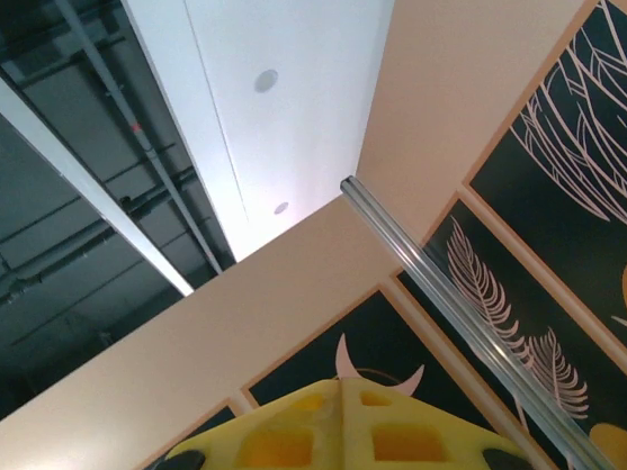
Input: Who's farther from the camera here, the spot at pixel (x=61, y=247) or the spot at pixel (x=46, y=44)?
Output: spot at pixel (x=61, y=247)
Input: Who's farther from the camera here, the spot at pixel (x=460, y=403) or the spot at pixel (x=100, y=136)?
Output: spot at pixel (x=100, y=136)
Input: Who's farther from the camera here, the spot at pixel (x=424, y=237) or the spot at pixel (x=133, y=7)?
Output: spot at pixel (x=133, y=7)
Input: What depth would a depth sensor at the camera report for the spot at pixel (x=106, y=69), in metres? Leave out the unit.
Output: 1.78
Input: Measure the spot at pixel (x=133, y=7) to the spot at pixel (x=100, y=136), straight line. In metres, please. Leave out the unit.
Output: 1.65
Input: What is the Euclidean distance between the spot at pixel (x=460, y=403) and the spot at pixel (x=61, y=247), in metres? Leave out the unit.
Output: 2.75
